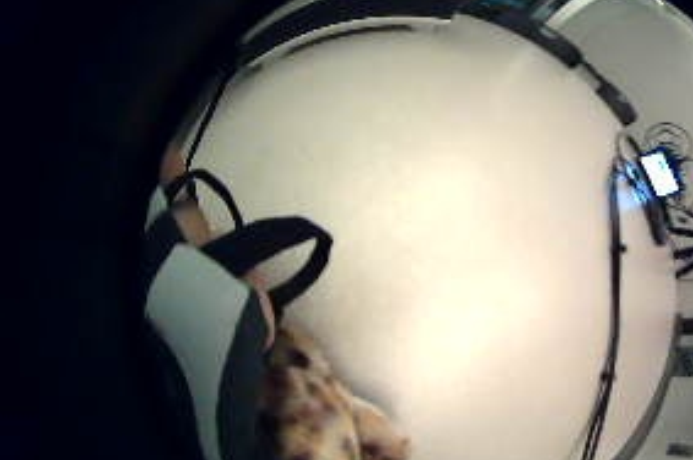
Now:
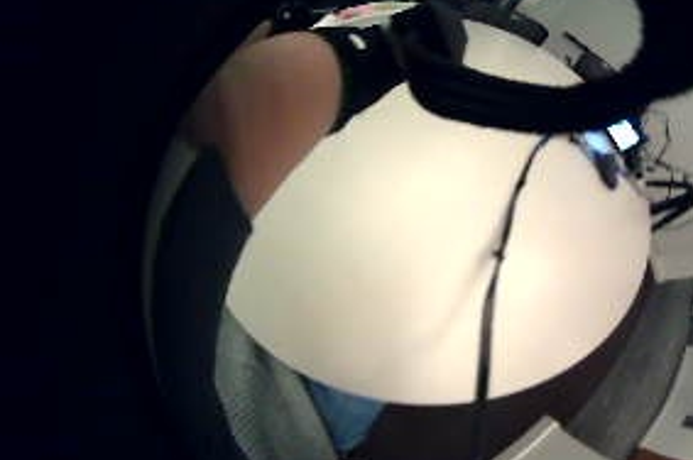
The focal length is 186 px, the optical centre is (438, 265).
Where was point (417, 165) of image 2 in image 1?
[492, 225]
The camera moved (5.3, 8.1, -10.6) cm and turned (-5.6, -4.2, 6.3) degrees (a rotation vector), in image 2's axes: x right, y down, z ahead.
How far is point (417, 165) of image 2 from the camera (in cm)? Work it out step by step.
Match in image 1: (492, 225)
Lens distortion: too large to triangulate
Depth by eye ≈ 18.9 cm
